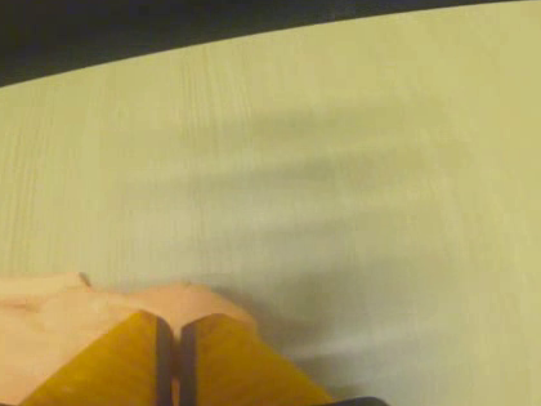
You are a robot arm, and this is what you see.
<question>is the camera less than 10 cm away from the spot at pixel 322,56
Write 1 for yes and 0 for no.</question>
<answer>0</answer>
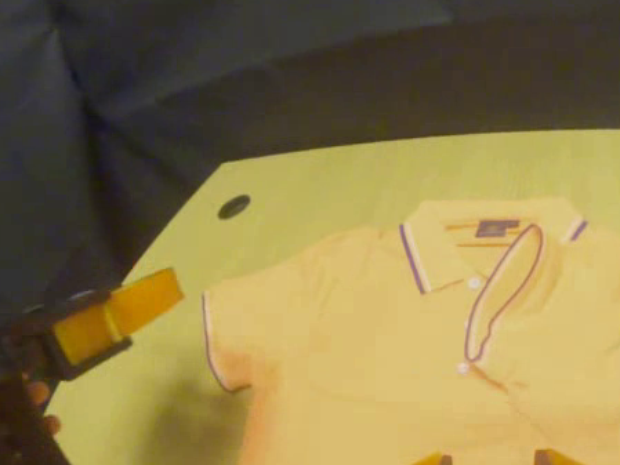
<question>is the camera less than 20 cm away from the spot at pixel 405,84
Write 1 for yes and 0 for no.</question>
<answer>0</answer>
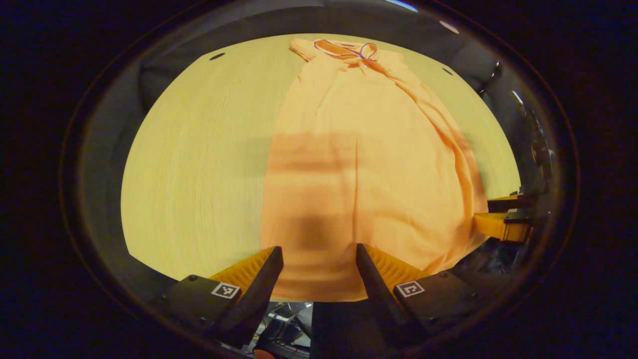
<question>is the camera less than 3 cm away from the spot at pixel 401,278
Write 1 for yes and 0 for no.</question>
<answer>0</answer>
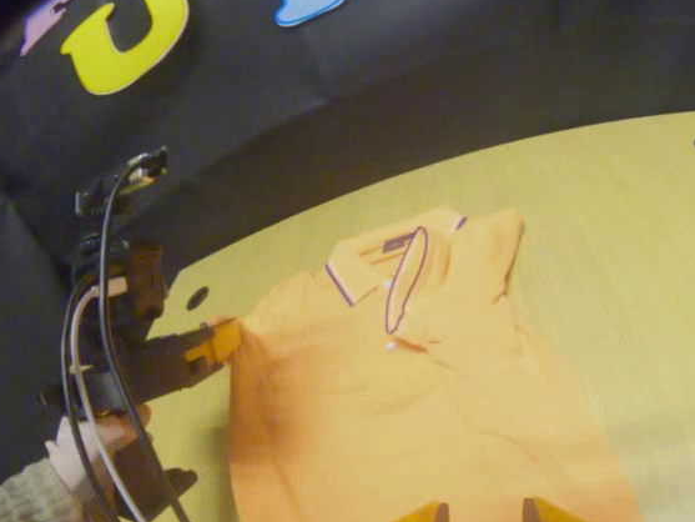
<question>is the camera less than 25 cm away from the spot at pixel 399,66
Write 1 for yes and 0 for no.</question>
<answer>0</answer>
